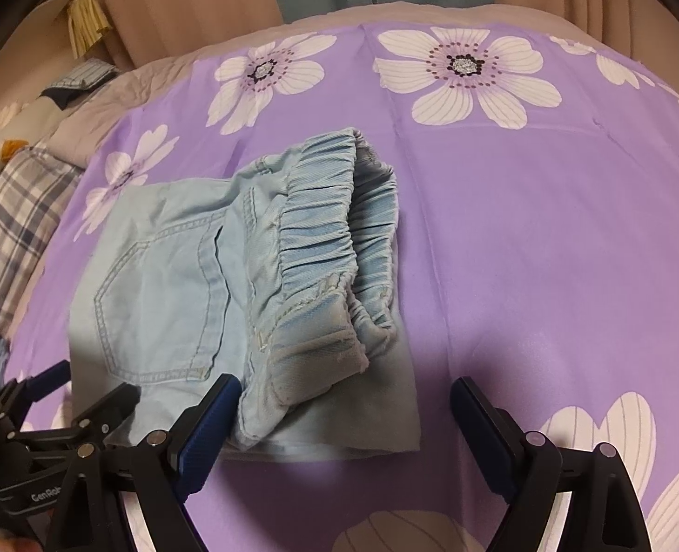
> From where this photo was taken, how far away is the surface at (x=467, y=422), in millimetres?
About 88 mm from the camera.
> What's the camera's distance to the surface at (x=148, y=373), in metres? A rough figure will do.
0.14 m from the camera.
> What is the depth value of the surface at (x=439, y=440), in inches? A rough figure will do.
Close to 4 in.
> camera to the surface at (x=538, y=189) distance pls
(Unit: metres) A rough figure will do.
Close to 0.18 m.
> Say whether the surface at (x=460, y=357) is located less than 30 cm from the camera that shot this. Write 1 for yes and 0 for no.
1
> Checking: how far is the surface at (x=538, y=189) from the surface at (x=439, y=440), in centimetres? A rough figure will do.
Roughly 20 cm in a straight line.
